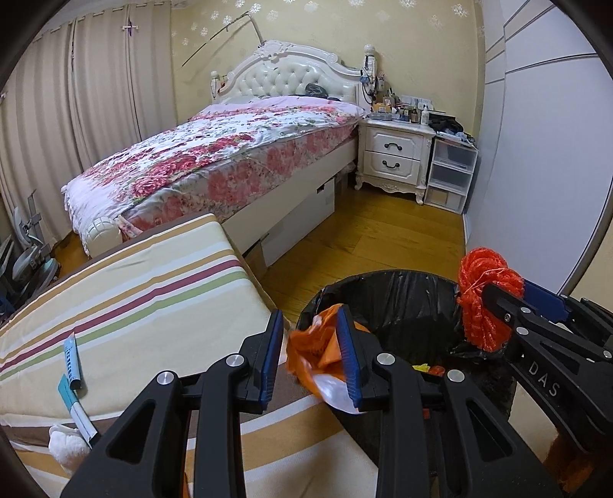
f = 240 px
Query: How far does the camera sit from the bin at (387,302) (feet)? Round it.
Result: 1ft or so.
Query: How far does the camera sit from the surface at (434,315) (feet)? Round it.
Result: 1ft or so.
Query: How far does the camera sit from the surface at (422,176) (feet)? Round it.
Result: 5ft or so.
